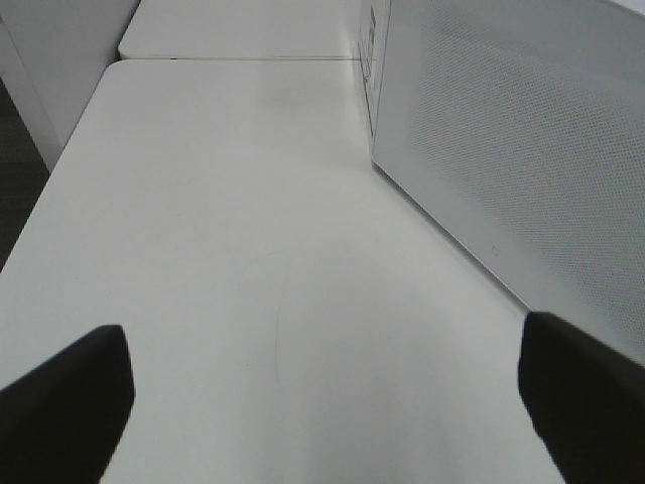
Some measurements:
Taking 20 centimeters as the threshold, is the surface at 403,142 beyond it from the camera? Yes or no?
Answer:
Yes.
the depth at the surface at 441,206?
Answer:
Its depth is about 46.1 centimeters.
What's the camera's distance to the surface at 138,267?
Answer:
The depth is 44.9 centimeters.
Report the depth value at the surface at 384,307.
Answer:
About 42.5 centimeters.
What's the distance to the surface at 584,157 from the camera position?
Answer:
About 31.1 centimeters from the camera.
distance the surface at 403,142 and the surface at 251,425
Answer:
Straight line: 27.9 centimeters.
